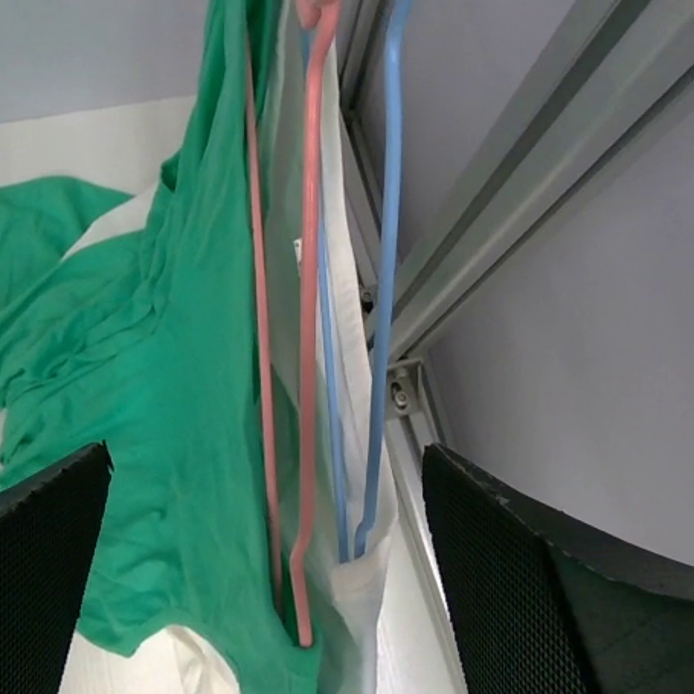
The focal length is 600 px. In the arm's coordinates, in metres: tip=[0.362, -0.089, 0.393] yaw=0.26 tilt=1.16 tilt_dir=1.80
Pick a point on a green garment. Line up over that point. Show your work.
Green garment: at (121, 343)
Going straight down, the gripper lands at: (247, 489)
Gap right in the image ~ -0.094 m
Gap up in the image ~ 0.134 m
Image right, in the arm's axes = (cos(yaw), sin(yaw)) = (cos(0.26), sin(0.26)) = (0.966, 0.257)
Image up, in the arm's axes = (-sin(yaw), cos(yaw)) = (-0.257, 0.966)
Move = gap right * image right + gap up * image up = -0.094 * (0.966, 0.257) + 0.134 * (-0.257, 0.966) = (-0.125, 0.105) m
Target = tip + move = (0.362, -0.089) + (-0.125, 0.105) = (0.237, 0.016) m
Distance to move = sqrt((-0.125)**2 + 0.105**2) = 0.163 m
Lined up before the move (within 0.02 m)? 0.163 >= 0.02, so no
